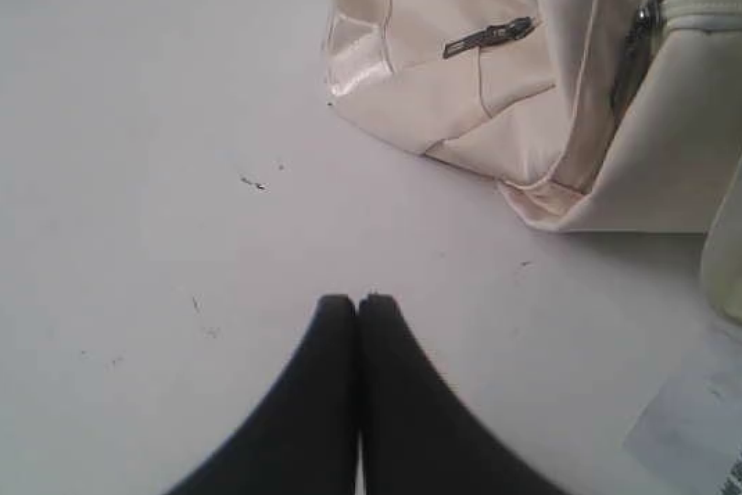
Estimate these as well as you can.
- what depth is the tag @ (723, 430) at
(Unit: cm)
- About 22.6 centimeters
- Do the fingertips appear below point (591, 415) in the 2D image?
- No
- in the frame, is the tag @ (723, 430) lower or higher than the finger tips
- Lower
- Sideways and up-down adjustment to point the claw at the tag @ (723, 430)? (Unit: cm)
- Right by 12.2 centimeters / down by 8.9 centimeters
